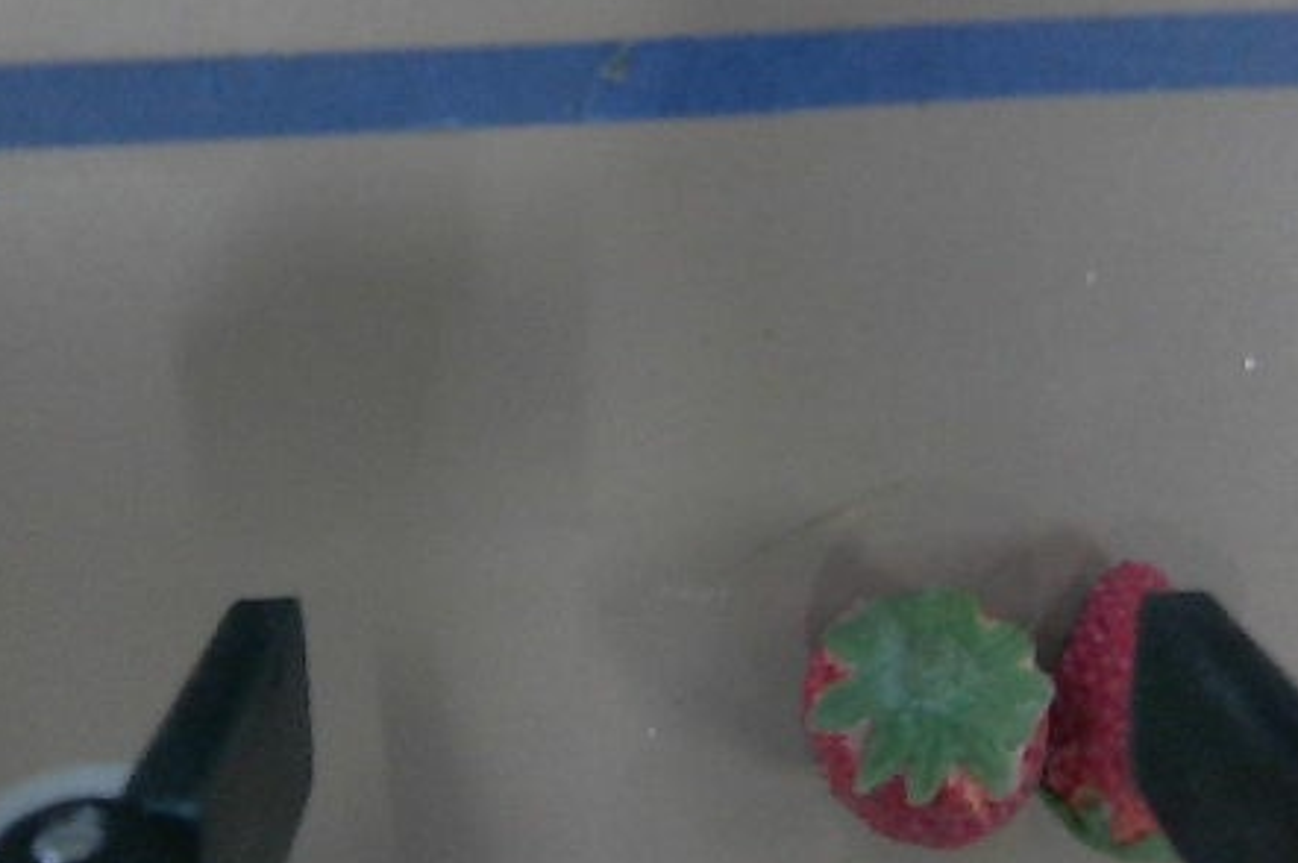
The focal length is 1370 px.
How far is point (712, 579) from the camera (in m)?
0.187
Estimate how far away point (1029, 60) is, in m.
0.169
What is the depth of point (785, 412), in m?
0.180
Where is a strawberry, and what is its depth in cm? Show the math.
Position in the image: (923, 694)
Edge pixels: (927, 591), (927, 846)
Size in pixels = 846 − 591 = 255 px
Physical size ≈ 3.2 cm
Distance = focal length × physical size ÷ size in pixels = 1370 × 3.2 ÷ 255 = 17.2 cm
